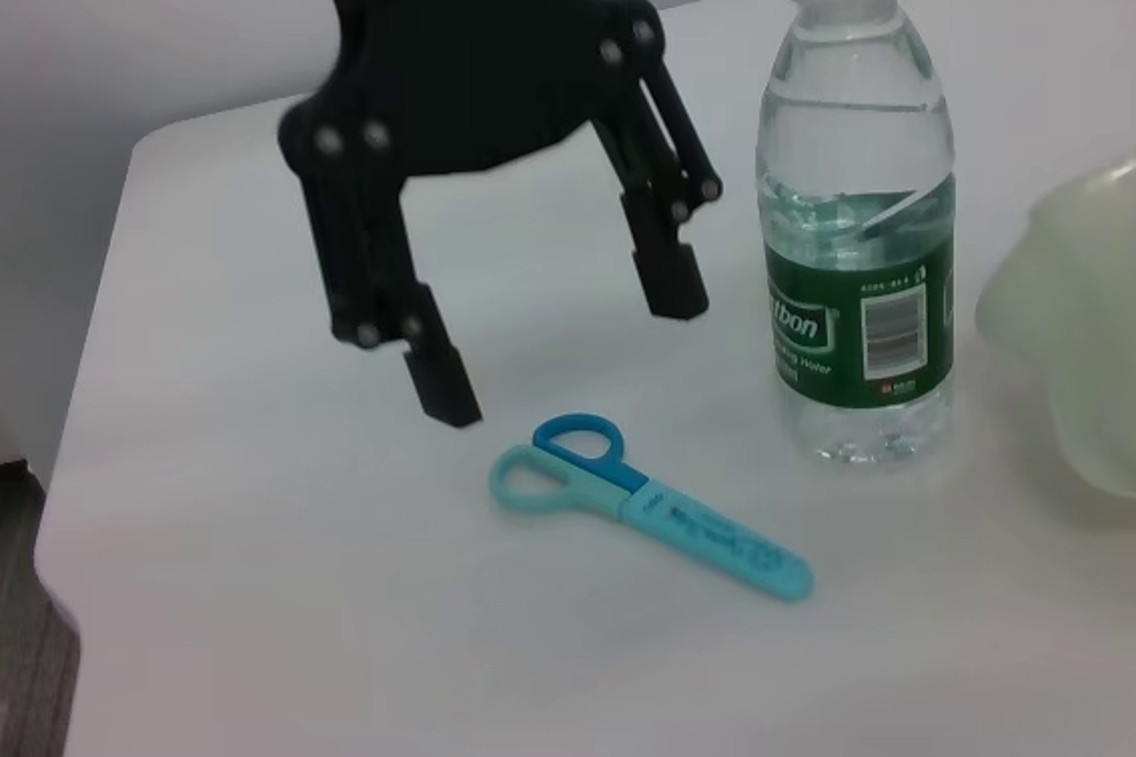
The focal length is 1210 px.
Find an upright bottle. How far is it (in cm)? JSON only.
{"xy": [856, 195], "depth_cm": 35.3}
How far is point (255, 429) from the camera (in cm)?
48.1
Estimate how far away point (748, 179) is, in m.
0.593
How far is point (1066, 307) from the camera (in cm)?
40.3
